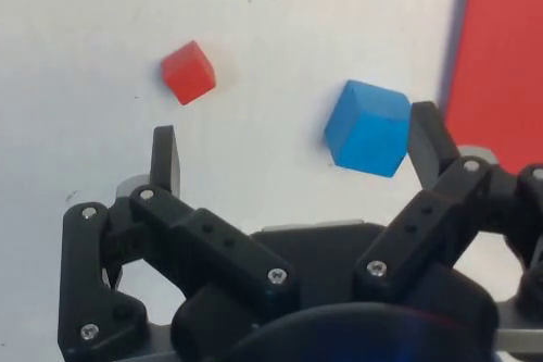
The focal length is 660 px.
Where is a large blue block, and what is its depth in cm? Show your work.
Location: (368, 128)
Opposite edges: (358, 171), (377, 86)
Span in pixels = √((377 - 358)² + (171 - 86)²) = 87 px
Physical span ≈ 6.8 cm
Depth = focal length × physical span / span in pixels = 660 × 6.8 / 87 = 51.6 cm
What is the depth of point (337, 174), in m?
0.568
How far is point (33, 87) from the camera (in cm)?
51.3
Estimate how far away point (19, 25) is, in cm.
48.3
